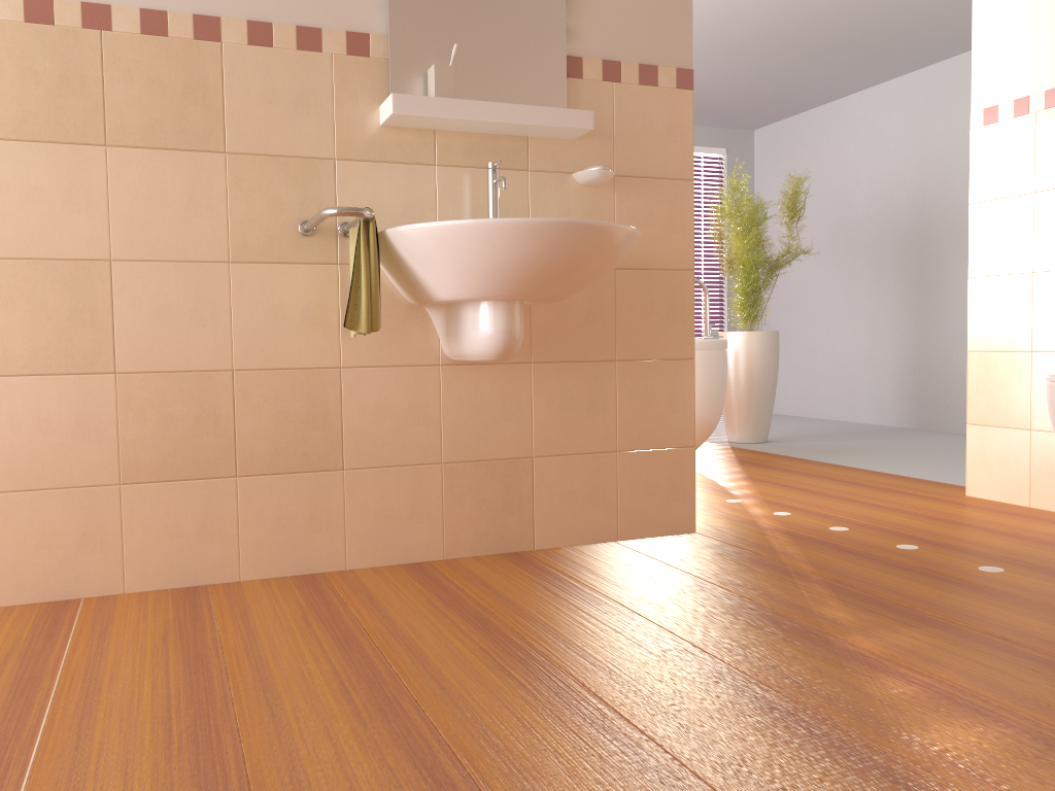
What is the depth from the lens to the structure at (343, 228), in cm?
219.0
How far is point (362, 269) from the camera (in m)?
2.171
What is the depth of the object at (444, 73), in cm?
236.2
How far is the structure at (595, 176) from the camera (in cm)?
256.9
